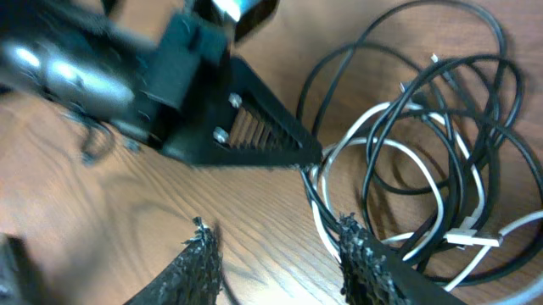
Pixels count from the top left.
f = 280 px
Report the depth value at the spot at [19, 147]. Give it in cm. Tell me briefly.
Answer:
The depth is 64.3 cm.
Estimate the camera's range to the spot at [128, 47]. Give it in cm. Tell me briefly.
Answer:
Roughly 14.6 cm.
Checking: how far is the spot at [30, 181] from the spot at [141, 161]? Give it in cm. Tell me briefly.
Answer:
Around 32.9 cm.
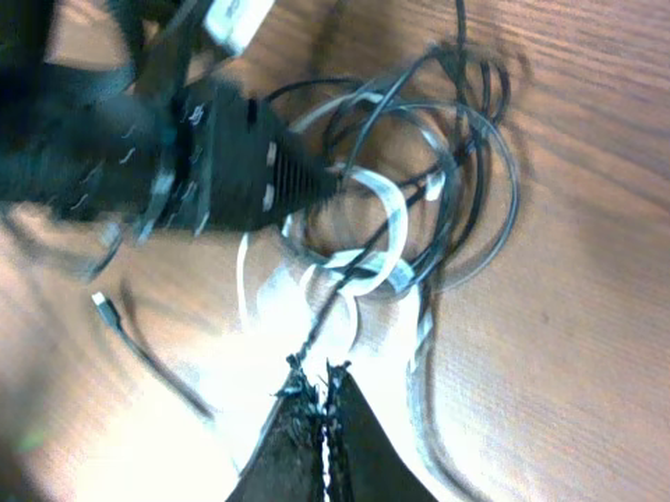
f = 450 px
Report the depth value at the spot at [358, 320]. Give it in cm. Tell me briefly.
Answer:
The depth is 29.4 cm.
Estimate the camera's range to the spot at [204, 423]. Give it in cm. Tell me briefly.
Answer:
Roughly 31.7 cm.
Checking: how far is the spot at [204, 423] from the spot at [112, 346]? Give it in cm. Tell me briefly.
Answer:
Around 9.9 cm.
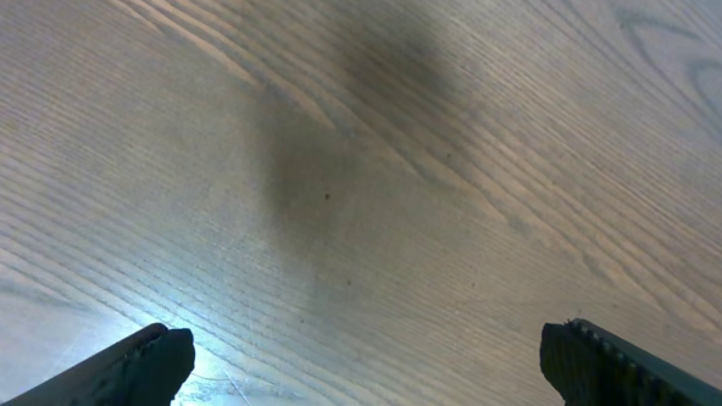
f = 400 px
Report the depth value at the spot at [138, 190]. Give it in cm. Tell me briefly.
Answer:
The depth is 26.2 cm.
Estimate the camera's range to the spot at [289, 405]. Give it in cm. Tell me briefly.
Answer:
Roughly 26.9 cm.
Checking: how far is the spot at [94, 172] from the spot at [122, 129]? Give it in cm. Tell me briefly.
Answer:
Around 3.3 cm.
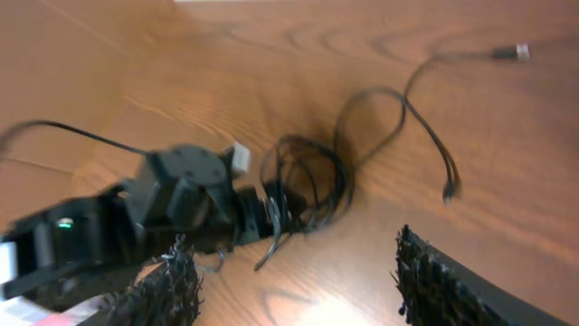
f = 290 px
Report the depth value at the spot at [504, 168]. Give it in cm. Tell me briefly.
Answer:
The depth is 36.4 cm.
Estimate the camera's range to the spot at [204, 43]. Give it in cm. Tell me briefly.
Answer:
Roughly 74.7 cm.
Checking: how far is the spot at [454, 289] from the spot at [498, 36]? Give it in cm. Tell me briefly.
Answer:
Around 47.9 cm.
